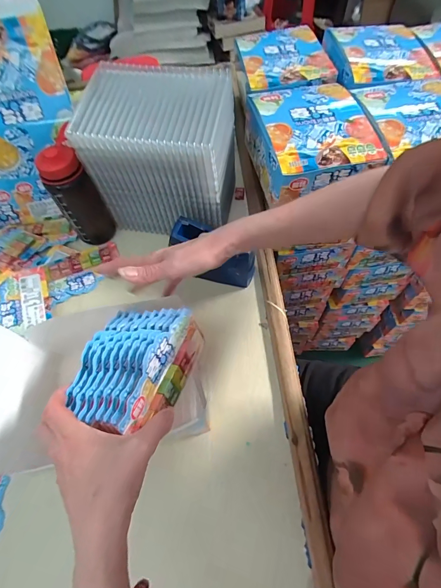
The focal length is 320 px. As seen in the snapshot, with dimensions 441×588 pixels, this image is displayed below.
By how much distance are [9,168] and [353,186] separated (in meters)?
0.55

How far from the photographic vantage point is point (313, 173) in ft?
1.43

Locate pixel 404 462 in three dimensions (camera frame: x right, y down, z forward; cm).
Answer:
(13.6, 12.4, 23.4)

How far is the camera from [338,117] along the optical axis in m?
0.47

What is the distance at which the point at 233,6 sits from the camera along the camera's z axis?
1.55 m

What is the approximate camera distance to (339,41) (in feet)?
1.94

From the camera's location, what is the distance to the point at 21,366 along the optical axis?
1.293ft

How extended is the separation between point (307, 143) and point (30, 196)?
0.48 m

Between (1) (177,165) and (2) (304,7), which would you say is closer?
(1) (177,165)

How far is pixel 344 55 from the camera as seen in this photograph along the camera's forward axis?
1.850ft

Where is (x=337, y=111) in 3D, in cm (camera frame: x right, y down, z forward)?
(17.5, -27.1, 47.2)

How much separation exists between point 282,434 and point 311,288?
1.278ft

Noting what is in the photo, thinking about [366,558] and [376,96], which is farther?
[376,96]

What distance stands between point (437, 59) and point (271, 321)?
21.47 inches

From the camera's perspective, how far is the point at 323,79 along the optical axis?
1.763 ft

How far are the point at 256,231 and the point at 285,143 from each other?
18.1cm

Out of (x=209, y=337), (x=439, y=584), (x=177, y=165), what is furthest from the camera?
(x=209, y=337)

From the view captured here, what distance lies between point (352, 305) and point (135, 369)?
65.1cm

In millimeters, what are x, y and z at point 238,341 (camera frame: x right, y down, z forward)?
(26, 71, 478)

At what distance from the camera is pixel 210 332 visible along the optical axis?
47.8 cm

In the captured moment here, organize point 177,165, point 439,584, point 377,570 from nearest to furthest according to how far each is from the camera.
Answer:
1. point 439,584
2. point 377,570
3. point 177,165

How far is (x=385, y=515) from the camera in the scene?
23.5 cm

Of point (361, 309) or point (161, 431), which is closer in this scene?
point (161, 431)
